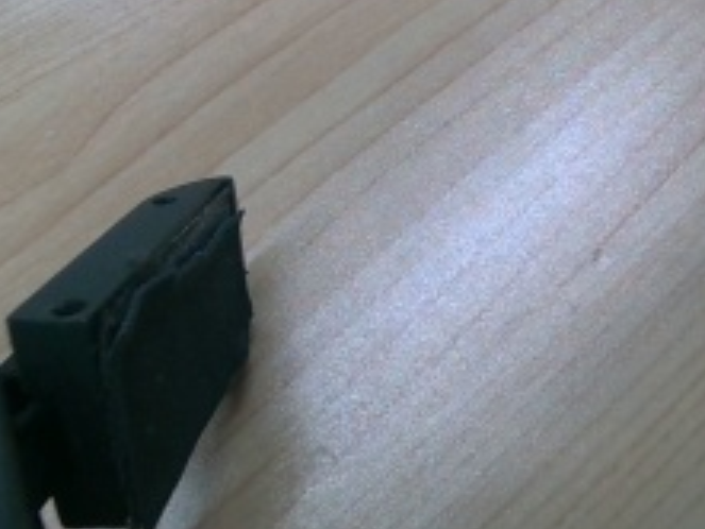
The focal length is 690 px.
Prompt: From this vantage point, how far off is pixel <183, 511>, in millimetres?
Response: Depth: 98 mm.

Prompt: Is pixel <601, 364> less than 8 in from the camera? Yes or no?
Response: Yes.

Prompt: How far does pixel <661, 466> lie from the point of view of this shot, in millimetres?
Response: Looks like 90 mm.

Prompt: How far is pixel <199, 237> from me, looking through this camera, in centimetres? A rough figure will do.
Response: Maybe 8 cm.

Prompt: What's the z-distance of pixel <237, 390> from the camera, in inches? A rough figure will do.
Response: Maybe 4 in.

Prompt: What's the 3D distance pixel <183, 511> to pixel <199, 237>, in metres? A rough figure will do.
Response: It comes to 0.04 m.

